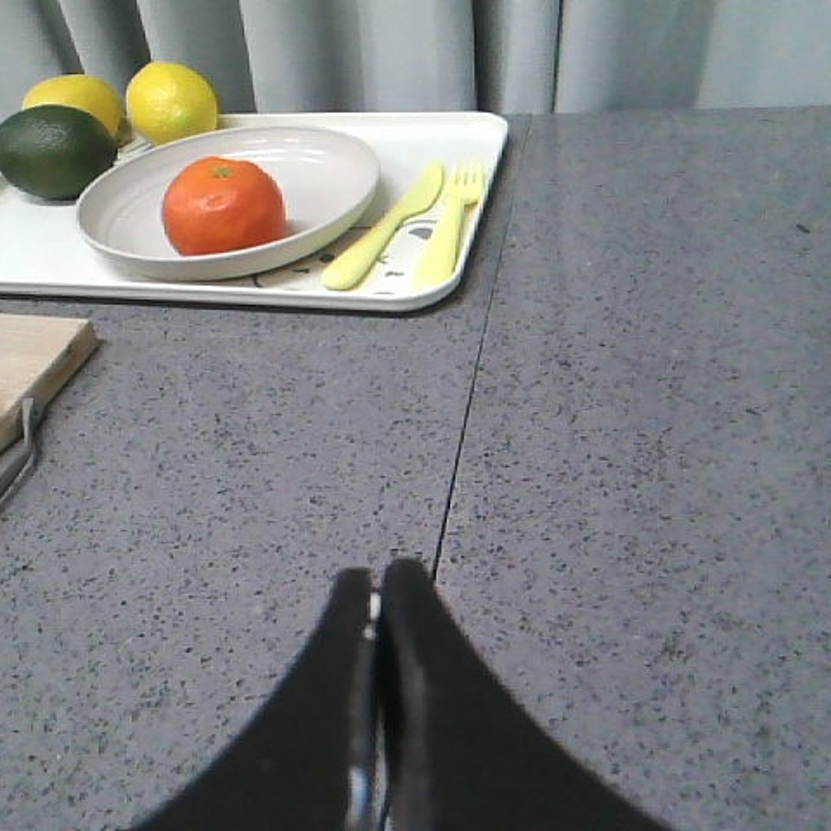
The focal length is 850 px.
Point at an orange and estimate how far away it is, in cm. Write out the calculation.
Pixel: (220, 206)
Edge pixels: (163, 214), (279, 191)
Size in the image = √((279 - 163)² + (214 - 191)²) = 118 px
Actual size ≈ 6.8 cm
Distance from the camera = focal length · actual size / size in the image = 850 · 6.8 / 118 = 49.0 cm
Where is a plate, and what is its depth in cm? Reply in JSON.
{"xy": [324, 168], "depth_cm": 61.3}
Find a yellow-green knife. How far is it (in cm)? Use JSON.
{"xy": [343, 272], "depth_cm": 49.5}
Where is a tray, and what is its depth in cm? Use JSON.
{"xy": [2, 241], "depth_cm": 58.7}
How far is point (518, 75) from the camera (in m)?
0.676
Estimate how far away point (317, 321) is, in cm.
47.5
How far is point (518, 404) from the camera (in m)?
0.399
